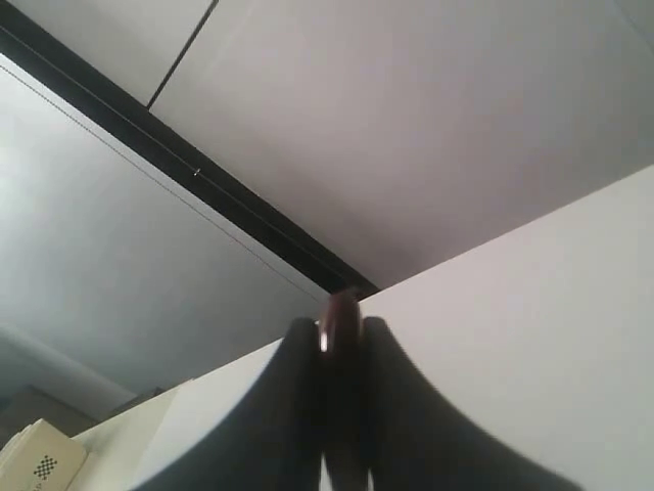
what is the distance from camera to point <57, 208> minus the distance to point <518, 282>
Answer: Approximately 0.698 meters.
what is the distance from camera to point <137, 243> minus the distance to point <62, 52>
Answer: Approximately 0.204 meters.
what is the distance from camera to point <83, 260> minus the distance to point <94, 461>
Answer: Approximately 0.218 meters.
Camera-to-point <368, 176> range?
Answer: Approximately 0.930 meters.
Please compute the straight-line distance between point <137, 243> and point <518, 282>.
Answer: Approximately 0.933 meters.
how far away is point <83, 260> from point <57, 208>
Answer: Approximately 0.171 meters.
